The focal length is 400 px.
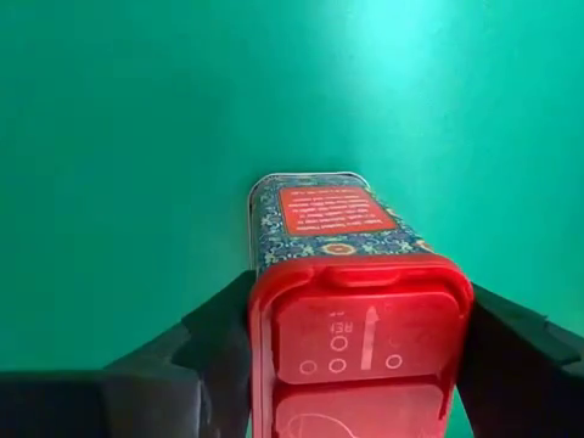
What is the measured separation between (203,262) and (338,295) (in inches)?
4.38

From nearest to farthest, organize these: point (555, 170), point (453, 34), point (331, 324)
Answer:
point (331, 324), point (453, 34), point (555, 170)

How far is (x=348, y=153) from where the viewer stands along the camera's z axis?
0.521 feet

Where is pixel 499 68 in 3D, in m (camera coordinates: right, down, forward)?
(0.081, -0.059, 0.149)

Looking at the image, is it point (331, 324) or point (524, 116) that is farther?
point (524, 116)

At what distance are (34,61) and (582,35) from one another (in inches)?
7.94

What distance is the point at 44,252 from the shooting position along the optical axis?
0.549 ft

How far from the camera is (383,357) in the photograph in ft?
0.256

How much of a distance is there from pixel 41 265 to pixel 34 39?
0.089 meters

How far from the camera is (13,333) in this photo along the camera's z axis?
0.181 m

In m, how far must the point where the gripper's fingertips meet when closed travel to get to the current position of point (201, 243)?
0.083

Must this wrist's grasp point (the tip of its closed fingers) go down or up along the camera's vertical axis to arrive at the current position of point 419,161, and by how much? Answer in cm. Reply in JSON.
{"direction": "up", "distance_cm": 4.3}

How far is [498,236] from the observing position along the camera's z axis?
17.7 centimetres

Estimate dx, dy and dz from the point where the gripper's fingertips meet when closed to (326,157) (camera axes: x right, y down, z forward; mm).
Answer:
(-2, -44, 51)

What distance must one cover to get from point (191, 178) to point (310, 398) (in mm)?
105

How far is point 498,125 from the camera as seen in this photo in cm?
15.8

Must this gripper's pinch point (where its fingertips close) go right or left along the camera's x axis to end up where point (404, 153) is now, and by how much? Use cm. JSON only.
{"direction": "right", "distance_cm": 3.0}

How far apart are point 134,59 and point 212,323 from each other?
109 millimetres

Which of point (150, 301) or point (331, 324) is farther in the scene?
point (150, 301)

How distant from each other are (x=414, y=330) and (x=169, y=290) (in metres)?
0.128

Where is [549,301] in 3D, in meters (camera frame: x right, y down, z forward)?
(0.131, 0.042, 0.193)

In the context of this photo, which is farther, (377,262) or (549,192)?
(549,192)

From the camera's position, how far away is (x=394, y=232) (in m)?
0.091

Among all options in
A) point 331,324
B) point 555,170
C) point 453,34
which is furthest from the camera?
point 555,170

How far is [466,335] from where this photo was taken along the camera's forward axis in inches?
3.20

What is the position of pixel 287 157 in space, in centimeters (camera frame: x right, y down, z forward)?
(-0.2, -2.5, 15.8)

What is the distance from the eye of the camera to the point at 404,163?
0.161 metres
